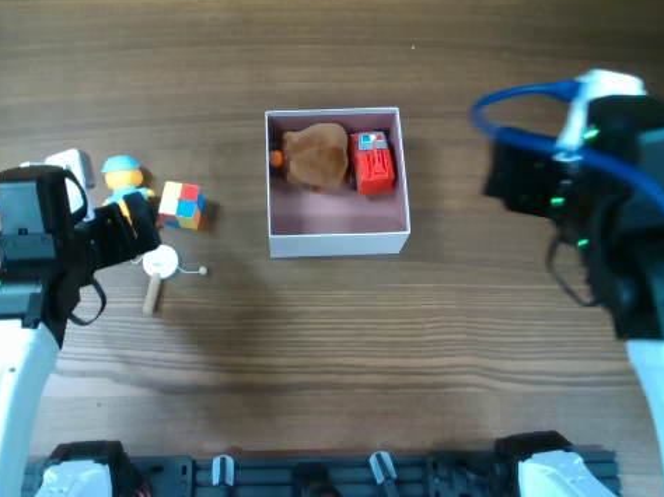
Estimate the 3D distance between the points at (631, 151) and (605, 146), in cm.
2.0
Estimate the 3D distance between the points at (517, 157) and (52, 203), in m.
0.423
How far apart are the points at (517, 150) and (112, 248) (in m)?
0.424
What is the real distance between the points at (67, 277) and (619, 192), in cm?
44.4
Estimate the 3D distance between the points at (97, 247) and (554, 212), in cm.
44.2
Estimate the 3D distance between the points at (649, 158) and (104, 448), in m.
0.588
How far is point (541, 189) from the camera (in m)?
0.563
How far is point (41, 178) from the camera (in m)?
0.570
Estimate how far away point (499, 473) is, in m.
0.699
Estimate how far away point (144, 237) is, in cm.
70.9
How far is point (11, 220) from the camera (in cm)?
56.3
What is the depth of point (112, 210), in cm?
68.2
